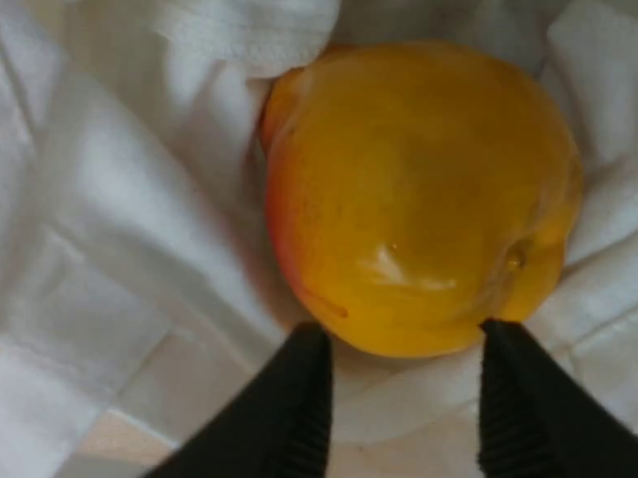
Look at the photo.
**Question:** If x were measured leftward from the right edge, which of the white bag at <92, 16> and the image centre would have the higher x, the object or the centre? Format: JSON
**Answer:** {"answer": "the object"}

**Question:** For someone facing the lens head-on, which arm, left or right, could reach the white bag at <92, 16> without crossing their body? Format: JSON
**Answer:** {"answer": "right"}

